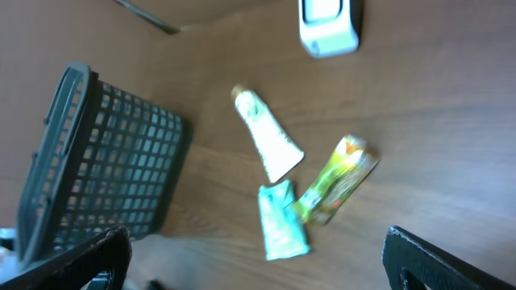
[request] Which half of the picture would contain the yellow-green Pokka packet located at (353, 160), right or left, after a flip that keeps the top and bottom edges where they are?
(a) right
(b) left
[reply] b
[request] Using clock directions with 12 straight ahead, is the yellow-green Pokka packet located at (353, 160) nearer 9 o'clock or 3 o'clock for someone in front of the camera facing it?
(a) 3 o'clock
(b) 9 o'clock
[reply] b
